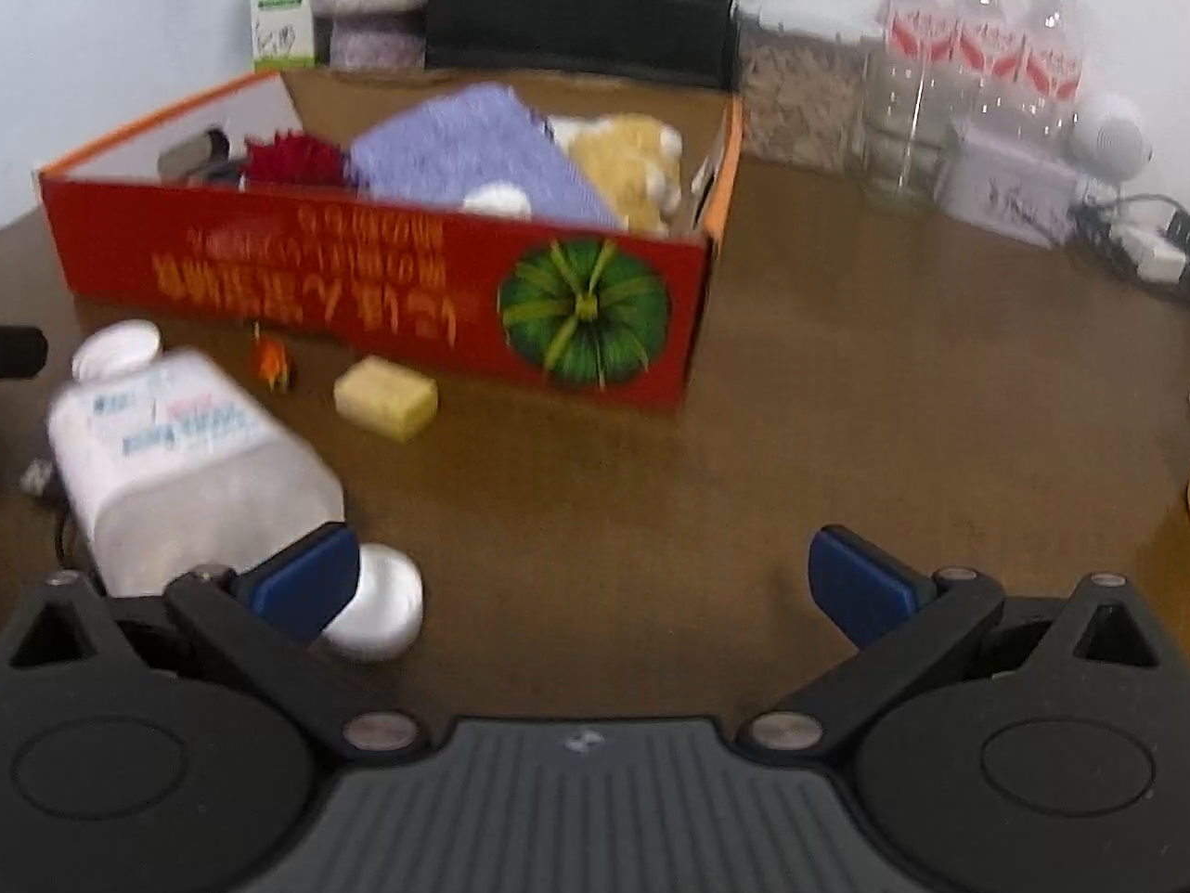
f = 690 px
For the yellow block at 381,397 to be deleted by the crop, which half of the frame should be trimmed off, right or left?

left

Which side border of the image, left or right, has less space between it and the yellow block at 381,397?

left

